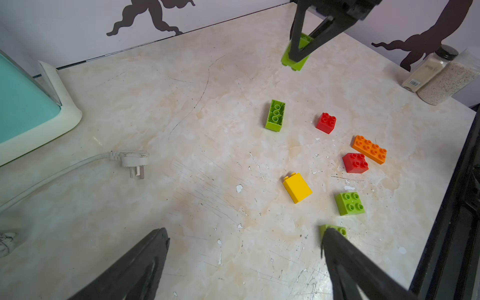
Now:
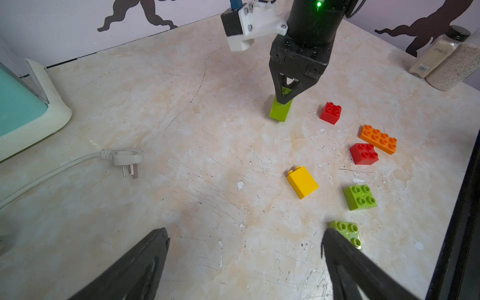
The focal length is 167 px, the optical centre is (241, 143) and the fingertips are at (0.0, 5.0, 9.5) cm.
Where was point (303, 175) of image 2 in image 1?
[297, 181]
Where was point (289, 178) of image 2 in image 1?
[285, 184]
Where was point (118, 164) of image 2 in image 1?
[126, 166]
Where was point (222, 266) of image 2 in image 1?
[220, 263]
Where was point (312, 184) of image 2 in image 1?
[306, 190]
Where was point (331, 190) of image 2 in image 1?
[324, 196]
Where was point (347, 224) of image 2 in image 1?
[337, 228]
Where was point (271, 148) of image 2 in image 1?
[269, 154]
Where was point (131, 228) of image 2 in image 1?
[136, 225]
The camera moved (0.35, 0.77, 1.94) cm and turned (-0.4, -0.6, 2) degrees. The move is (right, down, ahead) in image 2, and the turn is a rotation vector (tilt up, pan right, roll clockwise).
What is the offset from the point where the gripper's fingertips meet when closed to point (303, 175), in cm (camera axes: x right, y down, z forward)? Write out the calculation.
In image 1: (297, 181)
Lens distortion: small
With the camera's turn undone = (297, 181) rotated by (0.4, 0.6, -2) degrees = (300, 178)
Parallax in x = 300 - 303 = -3 px, too small to triangulate
Depth by eye ≈ 26.8 cm
Right of the camera ≈ 9.8 cm
Down from the camera ≈ 4.7 cm
From the fingertips = (right, down, depth) - fingertips = (9.8, 4.7, 26.8) - (0.0, 5.0, 9.5) = (9.8, -0.3, 17.3) cm
Between the fingers? no
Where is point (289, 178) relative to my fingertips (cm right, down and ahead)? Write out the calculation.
In image 1: (285, 184)
Lens distortion: small
With the camera's turn undone = (285, 184) rotated by (0.4, 0.6, -2) degrees = (288, 181)
Parallax in y = 181 - 178 = 3 px, too small to triangulate
Depth by eye ≈ 27.0 cm
Right of the camera ≈ 7.8 cm
Down from the camera ≈ 5.2 cm
From the fingertips = (right, down, depth) - fingertips = (7.8, 5.2, 27.0) - (0.0, 5.0, 9.5) = (7.8, 0.2, 17.5) cm
Between the fingers? no
